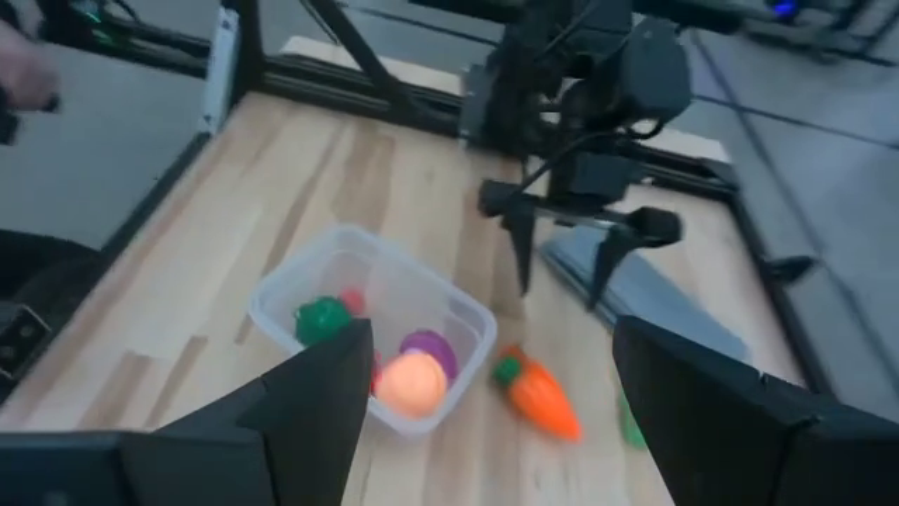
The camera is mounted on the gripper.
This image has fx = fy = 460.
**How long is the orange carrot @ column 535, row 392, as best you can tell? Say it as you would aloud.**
ninety-one millimetres

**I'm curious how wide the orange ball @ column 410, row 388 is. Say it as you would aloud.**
forty-eight millimetres

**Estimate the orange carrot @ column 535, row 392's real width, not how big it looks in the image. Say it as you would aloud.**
forty-one millimetres

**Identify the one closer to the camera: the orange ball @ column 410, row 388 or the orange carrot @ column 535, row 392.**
the orange ball

